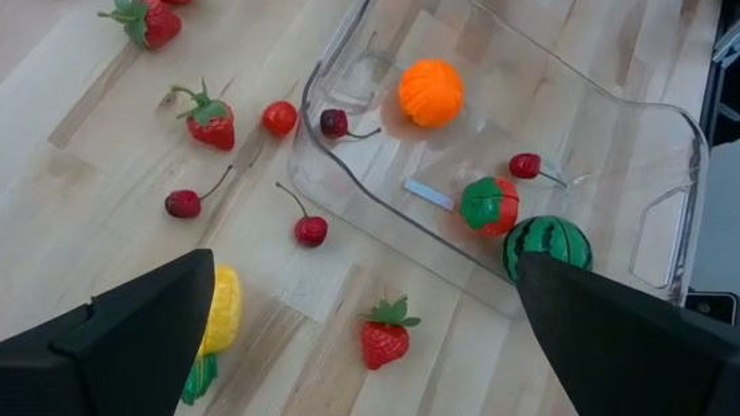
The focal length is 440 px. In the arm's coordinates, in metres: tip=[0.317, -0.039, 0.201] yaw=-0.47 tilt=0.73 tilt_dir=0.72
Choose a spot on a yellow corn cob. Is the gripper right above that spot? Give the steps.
Yellow corn cob: pixel (225, 309)
Where the gripper would land: (250, 315)
Gap right in the image ≈ -0.020 m
Gap up in the image ≈ 0.000 m
Image right, in the arm's axes = (cos(yaw), sin(yaw)) = (cos(-0.47), sin(-0.47)) = (0.892, -0.453)
Image up, in the arm's axes = (-sin(yaw), cos(yaw)) = (0.453, 0.892)
Move = gap right * image right + gap up * image up = -0.020 * (0.892, -0.453) + 0.000 * (0.453, 0.892) = (-0.018, 0.009) m
New position = tip + move = (0.317, -0.039) + (-0.018, 0.009) = (0.299, -0.030) m
Length of the move = sqrt((-0.018)^2 + 0.009^2) = 0.02012 m
Lined up (within 0.02 m)? 0.02012 >= 0.02, so no
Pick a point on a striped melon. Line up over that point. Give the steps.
Striped melon: pixel (546, 234)
Where the gripper would land: (250, 315)
Gap right in the image ≈ 0.198 m
Gap up in the image ≈ 0.054 m
Image right, in the arm's axes = (cos(yaw), sin(yaw)) = (cos(-0.47), sin(-0.47)) = (0.892, -0.453)
Image up, in the arm's axes = (-sin(yaw), cos(yaw)) = (0.453, 0.892)
Move = gap right * image right + gap up * image up = 0.198 * (0.892, -0.453) + 0.054 * (0.453, 0.892) = (0.201, -0.042) m
New position = tip + move = (0.317, -0.039) + (0.201, -0.042) = (0.518, -0.081) m
Length of the move = sqrt(0.201^2 + (-0.042)^2) = 0.205 m
Lined up already (within 0.02 m)? 0.205 >= 0.02, so no
